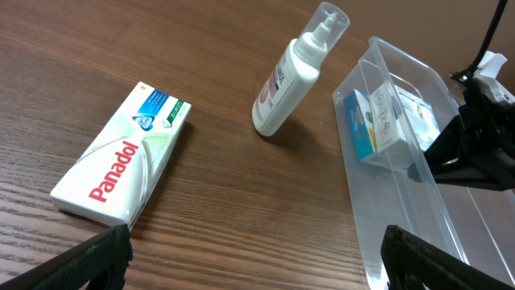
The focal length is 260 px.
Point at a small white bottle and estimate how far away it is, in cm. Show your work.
Pixel: (294, 76)
Opposite edges: (280, 59), (315, 81)
Span in pixels = sqrt((315 - 280)**2 + (81 - 59)**2) = 41 px
True span ~ 4.0 cm
Depth = focal length * true span / span in pixels = 260 * 4.0 / 41 = 25.4 cm
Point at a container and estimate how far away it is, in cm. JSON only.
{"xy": [460, 217], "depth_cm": 29.4}
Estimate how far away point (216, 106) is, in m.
0.295
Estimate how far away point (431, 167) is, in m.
0.274
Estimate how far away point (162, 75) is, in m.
0.287
